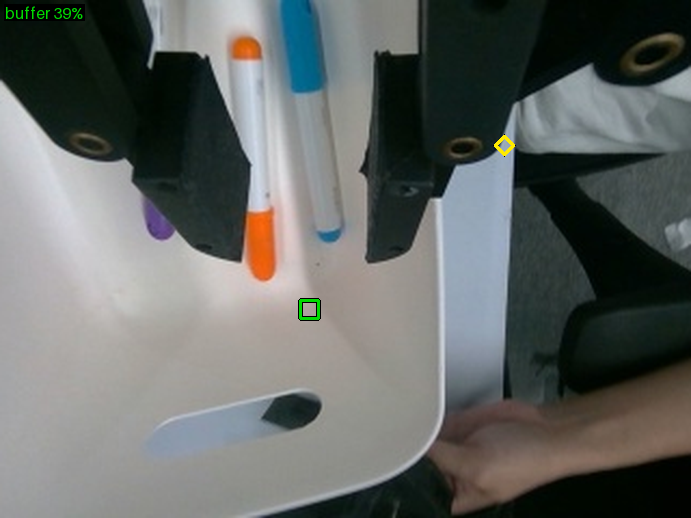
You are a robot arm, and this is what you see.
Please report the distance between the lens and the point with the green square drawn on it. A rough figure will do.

The distance from the camera to the point with the green square drawn on it is 288 millimetres.

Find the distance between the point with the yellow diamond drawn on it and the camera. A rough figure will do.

In camera coordinates, the point with the yellow diamond drawn on it has a depth of 286 millimetres.

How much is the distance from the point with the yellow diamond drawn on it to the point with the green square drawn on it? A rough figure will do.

Between the point with the yellow diamond drawn on it and the point with the green square drawn on it, the distance is 156 millimetres.

